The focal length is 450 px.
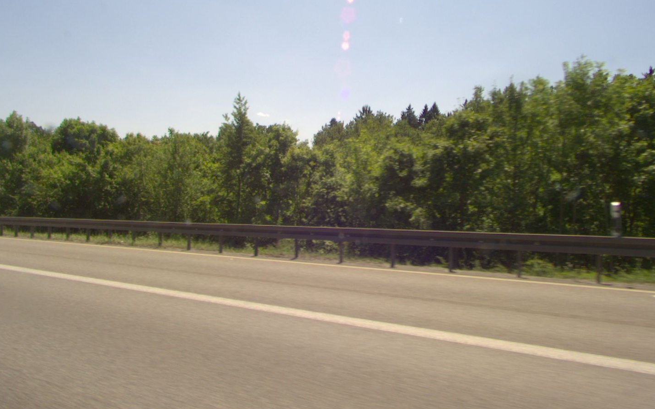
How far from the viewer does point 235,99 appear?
2521 centimetres

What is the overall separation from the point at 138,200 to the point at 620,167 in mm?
24009

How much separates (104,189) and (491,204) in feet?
76.5

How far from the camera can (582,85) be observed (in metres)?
13.5

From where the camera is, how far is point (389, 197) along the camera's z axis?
48.2 feet

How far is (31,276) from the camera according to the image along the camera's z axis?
28.4 feet

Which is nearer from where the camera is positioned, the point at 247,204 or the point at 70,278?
the point at 70,278

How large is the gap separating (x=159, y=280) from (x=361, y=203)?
11480 millimetres

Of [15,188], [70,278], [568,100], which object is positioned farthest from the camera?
[15,188]

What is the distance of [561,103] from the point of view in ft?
44.5

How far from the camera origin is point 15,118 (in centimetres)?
3372

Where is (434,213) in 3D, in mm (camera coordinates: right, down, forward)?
(3915, 299, 16436)

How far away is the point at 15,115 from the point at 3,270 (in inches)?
1225

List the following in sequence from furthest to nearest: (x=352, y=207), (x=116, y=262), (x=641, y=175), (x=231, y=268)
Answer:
(x=352, y=207) → (x=641, y=175) → (x=116, y=262) → (x=231, y=268)

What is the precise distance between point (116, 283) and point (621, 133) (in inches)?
644

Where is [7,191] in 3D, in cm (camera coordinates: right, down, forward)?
(-2451, -94, 3433)

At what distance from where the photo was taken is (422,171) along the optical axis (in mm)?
15080

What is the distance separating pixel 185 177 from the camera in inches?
928

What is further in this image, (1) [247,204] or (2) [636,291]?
(1) [247,204]

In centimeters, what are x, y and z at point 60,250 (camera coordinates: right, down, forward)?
(-767, 126, 1291)

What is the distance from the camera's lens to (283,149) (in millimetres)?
23452

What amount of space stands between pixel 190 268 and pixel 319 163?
43.8ft

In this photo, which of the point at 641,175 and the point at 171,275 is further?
the point at 641,175
